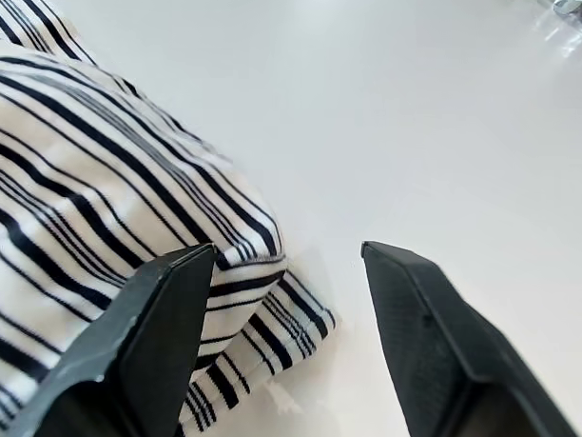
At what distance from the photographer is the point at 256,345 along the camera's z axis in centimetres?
10.8

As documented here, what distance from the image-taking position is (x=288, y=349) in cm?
10.8

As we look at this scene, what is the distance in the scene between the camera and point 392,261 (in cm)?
7.7

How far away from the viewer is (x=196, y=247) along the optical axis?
90mm

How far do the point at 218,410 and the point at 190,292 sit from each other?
0.049 m

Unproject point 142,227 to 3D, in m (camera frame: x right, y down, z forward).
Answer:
(-0.052, 0.003, 0.102)

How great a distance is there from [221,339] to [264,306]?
0.020m

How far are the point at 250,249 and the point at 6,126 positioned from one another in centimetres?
9.3

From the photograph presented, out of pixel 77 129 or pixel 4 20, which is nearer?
pixel 77 129

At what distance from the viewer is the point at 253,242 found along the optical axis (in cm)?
11.3

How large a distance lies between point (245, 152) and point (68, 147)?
0.071 metres

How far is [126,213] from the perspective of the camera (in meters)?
0.101

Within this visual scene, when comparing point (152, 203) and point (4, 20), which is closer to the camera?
point (152, 203)

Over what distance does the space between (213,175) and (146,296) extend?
0.236 feet

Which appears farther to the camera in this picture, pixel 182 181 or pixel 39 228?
pixel 182 181

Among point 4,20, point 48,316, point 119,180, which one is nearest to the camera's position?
point 48,316

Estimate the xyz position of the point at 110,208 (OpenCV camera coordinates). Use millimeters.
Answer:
(-61, -3, 99)

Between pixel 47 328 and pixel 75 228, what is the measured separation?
0.030 meters

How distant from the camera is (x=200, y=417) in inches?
3.70

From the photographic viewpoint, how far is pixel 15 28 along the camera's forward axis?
145 mm

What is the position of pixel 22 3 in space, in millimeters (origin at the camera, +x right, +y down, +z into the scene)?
(-146, -117, 156)

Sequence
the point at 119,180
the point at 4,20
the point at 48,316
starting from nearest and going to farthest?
the point at 48,316 → the point at 119,180 → the point at 4,20

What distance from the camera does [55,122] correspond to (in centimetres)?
10.5
